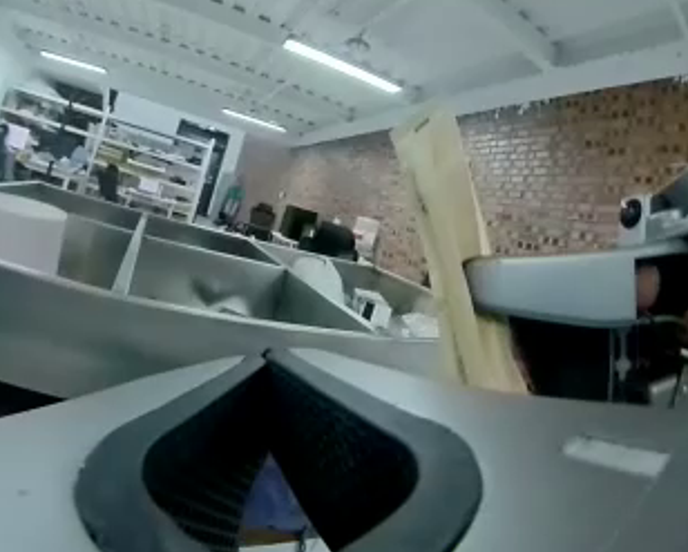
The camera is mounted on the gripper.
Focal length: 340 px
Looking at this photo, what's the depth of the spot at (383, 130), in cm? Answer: 365
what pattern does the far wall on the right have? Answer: Exposed brickwork
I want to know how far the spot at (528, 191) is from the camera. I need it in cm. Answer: 238
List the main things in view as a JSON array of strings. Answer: ["gripper fingers", "tan flat packet or strip", "metal divided bins", "shelving", "wall", "ceiling lights"]
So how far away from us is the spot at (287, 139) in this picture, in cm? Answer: 384
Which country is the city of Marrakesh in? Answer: Morocco
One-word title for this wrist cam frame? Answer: Workshop
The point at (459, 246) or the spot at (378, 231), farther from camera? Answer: spot at (378, 231)
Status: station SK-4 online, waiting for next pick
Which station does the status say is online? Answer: SK-4
